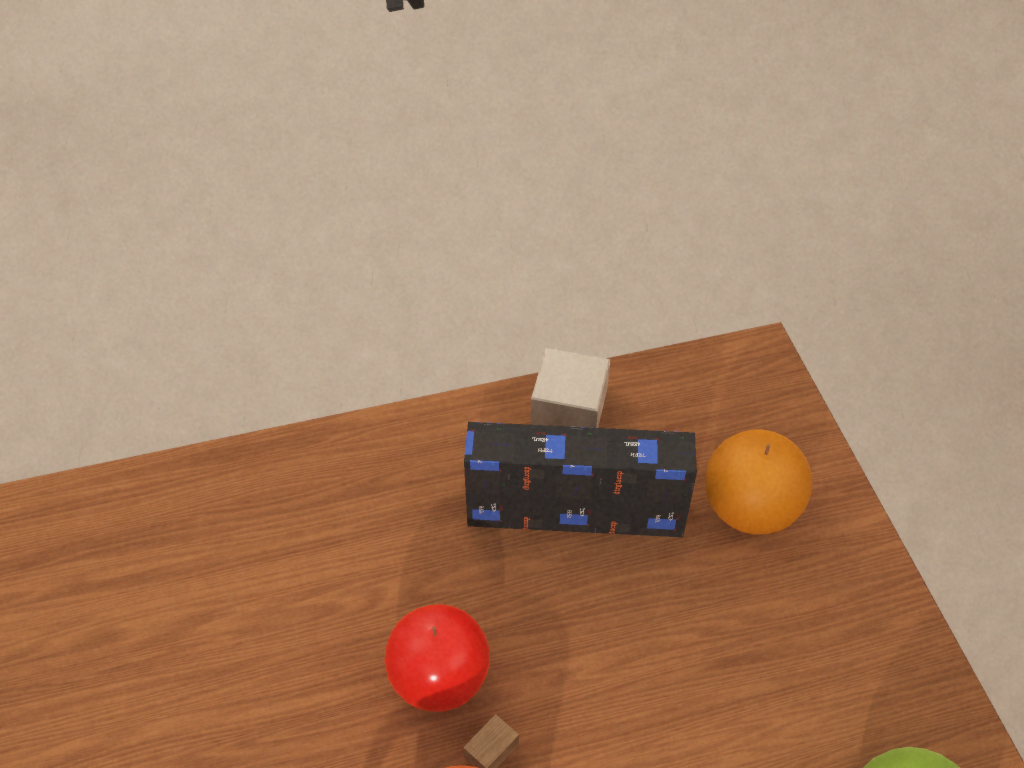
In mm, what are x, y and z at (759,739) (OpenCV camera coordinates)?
(172, 246, 823)

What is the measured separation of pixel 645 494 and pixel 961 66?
190.1 cm

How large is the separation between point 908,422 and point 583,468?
1.15 meters

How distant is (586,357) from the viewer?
0.99 meters

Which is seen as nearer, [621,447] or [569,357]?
[621,447]

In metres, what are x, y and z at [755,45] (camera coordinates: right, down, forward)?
(0.508, -0.706, 2.476)

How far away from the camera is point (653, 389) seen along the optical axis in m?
1.02

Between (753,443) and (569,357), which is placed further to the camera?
(569,357)

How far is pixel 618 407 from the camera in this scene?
3.301 ft

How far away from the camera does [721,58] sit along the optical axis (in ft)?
8.03

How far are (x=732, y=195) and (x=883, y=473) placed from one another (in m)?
0.64

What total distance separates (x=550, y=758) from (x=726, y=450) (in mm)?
261

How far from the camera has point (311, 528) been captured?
0.93 m

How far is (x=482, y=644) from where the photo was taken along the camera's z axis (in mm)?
813

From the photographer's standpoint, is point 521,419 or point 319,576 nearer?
point 319,576

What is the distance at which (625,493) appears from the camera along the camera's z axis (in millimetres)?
882

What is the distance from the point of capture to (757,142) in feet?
7.48
